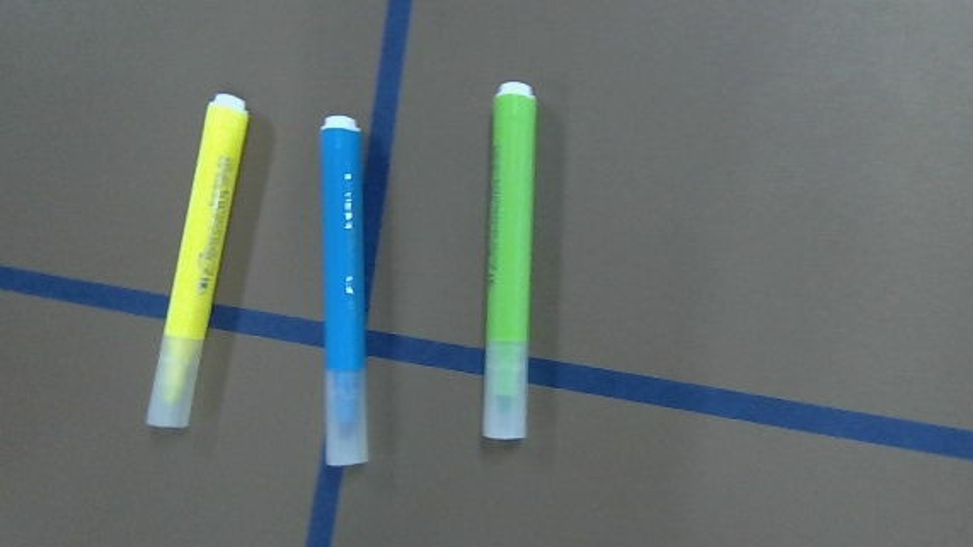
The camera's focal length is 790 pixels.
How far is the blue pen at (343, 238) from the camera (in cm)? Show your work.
True size ≈ 12.8 cm
Edges: (341, 116), (347, 464)
Size in the image = √((347 − 341)² + (464 − 116)²) = 348 px
Depth = focal length × true size ÷ size in the image = 790 × 12.8 ÷ 348 = 29.1 cm
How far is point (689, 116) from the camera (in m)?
0.282
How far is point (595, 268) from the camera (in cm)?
28.1
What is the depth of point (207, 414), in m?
0.296
